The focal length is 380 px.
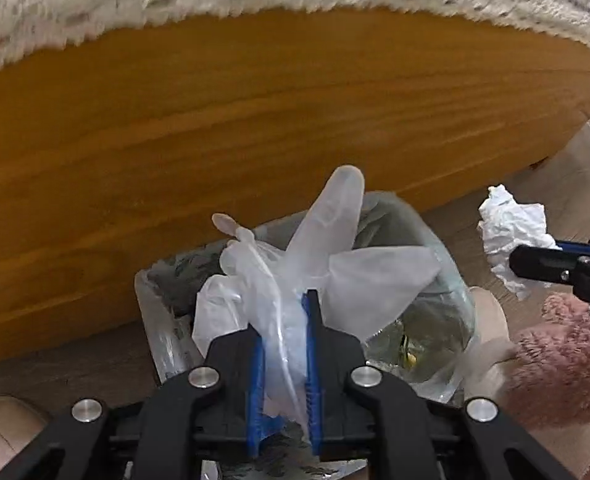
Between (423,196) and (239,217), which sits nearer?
(239,217)

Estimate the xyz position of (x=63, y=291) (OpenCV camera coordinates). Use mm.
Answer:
(-181, 44, 257)

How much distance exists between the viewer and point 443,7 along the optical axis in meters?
0.17

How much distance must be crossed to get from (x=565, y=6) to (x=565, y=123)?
0.41 m

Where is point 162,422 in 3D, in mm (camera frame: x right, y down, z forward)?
(-25, 36, 65)

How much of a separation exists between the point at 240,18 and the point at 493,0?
0.565 ft

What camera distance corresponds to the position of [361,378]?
7.9 cm

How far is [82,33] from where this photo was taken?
0.342 ft

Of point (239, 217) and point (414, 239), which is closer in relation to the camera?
point (239, 217)

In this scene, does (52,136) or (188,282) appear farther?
(188,282)

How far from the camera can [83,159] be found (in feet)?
0.52

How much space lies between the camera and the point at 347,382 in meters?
0.08

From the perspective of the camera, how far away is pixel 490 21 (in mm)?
196

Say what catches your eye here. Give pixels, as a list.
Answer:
- clear disposable glove (318, 251)

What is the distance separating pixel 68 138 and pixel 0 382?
1.367 feet

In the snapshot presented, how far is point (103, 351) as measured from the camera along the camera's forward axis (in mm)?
412

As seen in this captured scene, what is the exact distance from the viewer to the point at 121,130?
6.18 inches

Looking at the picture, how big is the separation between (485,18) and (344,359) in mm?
226
